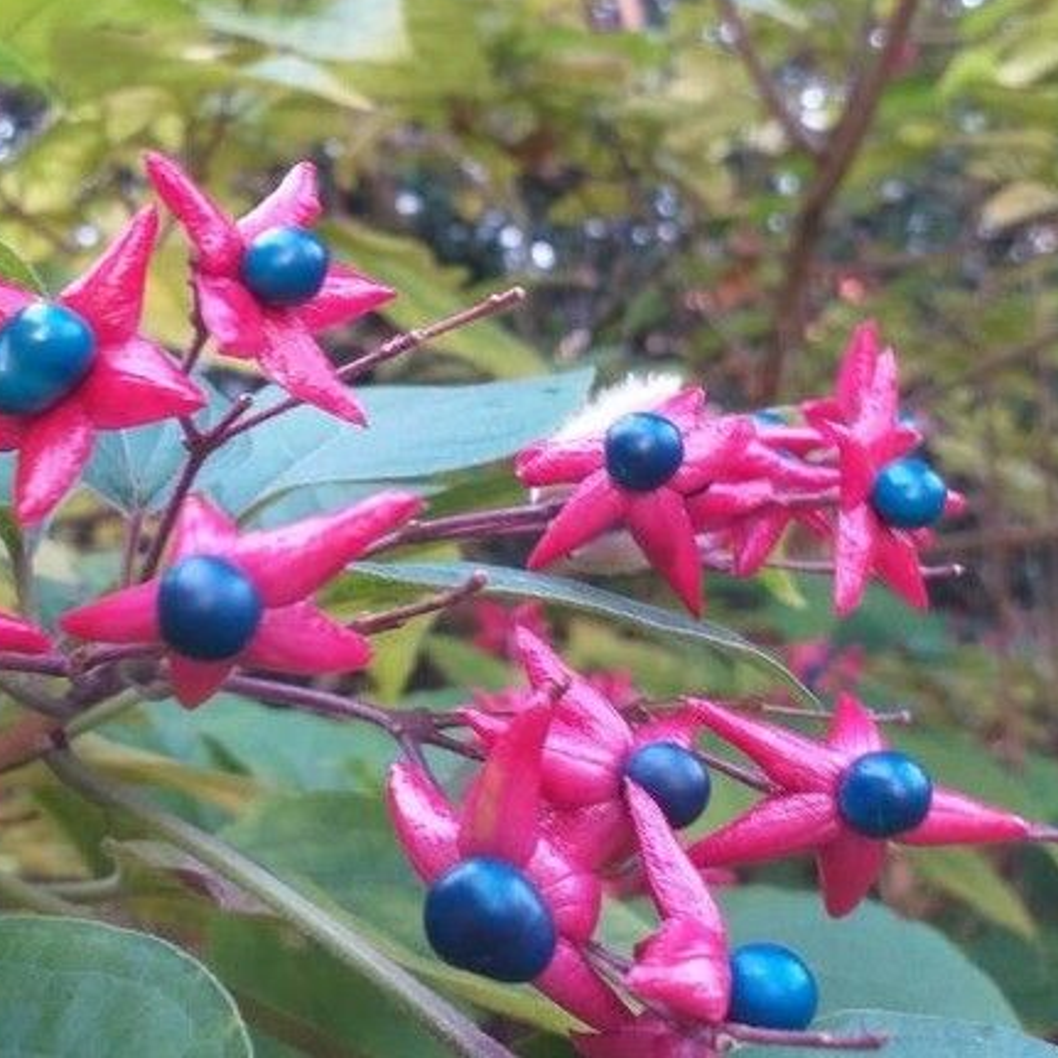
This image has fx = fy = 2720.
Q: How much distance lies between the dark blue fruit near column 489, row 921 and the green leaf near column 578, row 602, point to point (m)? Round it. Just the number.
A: 0.03
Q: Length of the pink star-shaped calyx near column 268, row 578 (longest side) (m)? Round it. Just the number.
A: 0.02
